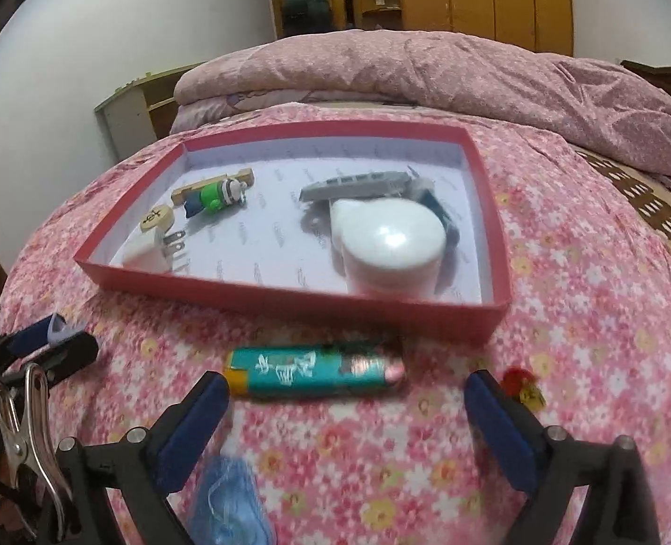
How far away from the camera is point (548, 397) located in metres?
0.093

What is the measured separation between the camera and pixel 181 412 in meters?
0.076

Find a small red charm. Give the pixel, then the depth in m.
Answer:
(521, 384), 0.089 m

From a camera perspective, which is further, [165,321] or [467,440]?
[165,321]

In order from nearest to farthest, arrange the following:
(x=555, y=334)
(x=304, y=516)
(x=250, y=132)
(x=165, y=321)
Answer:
(x=304, y=516) → (x=555, y=334) → (x=165, y=321) → (x=250, y=132)

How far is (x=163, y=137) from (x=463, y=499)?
1608 mm

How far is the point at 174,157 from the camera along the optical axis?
0.824 feet

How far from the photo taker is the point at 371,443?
9.8cm

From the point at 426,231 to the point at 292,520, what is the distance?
0.405ft

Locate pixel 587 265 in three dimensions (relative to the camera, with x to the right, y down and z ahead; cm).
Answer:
(14.2, -0.7, 11.9)

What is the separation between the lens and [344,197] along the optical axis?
160mm

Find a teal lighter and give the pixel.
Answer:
[315,370]

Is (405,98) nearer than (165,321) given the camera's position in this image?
No

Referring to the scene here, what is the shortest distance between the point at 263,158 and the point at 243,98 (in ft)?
1.848

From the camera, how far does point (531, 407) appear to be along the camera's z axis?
8.3 centimetres

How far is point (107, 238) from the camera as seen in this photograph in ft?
0.615

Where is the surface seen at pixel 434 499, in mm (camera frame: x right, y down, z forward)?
(36, 84, 79)

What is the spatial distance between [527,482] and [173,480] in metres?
0.101

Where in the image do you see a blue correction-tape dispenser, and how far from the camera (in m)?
[230,514], 0.077 m

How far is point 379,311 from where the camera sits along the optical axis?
10.7 cm
